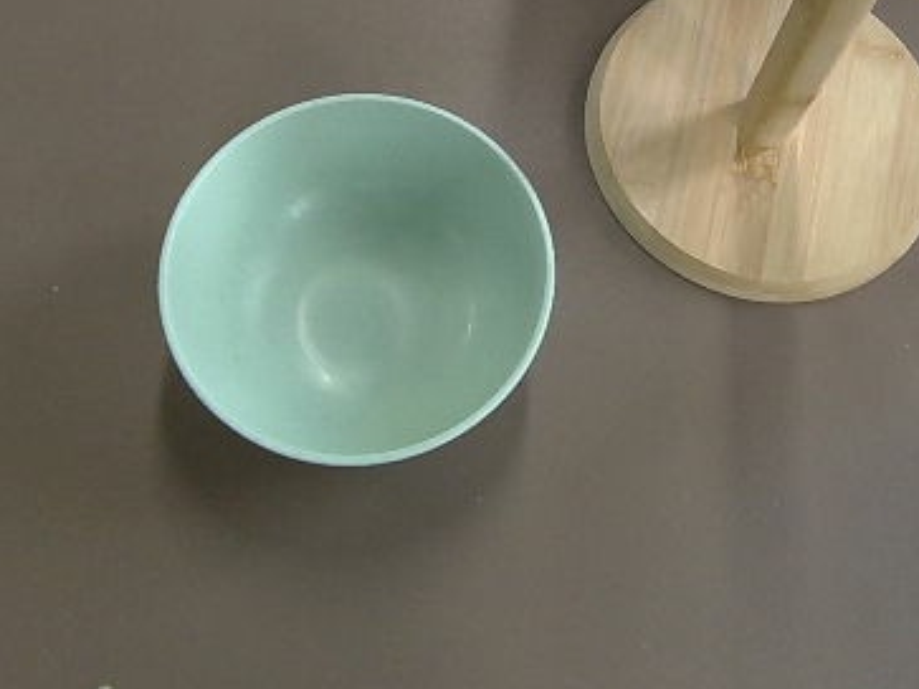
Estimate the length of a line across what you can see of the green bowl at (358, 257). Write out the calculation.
True span ~ 13.3 cm
Opposite edges: (160, 279), (553, 279)
Apparent span = 553 - 160 = 393 px
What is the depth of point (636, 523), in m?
0.426
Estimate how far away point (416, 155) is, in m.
0.435
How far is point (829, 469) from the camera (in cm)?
43.9
